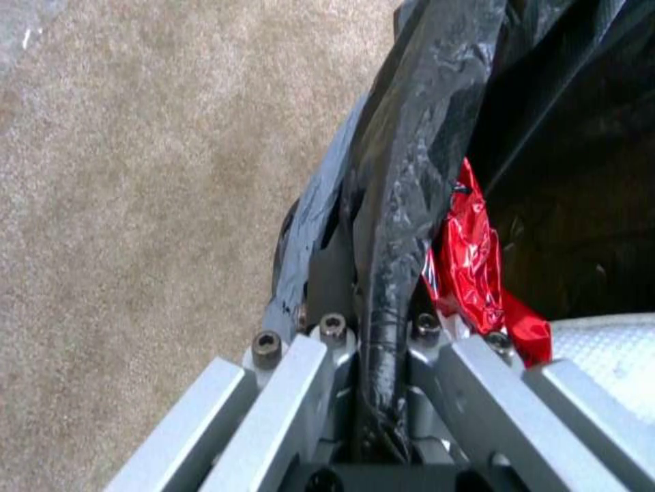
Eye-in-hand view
Input: What distance is pixel <187, 290> from the camera at?
Output: 32.3 centimetres
Input: Camera distance of pixel <155, 142>?
Output: 33.1 centimetres
Input: Which one is deeper in the image, pixel <34, 229> or pixel <273, 33>?
Output: Pixel <273, 33>
Input: Ranking pixel <235, 289> and pixel <542, 428> by distance from the camera, which comes out farther?
Output: Pixel <235, 289>
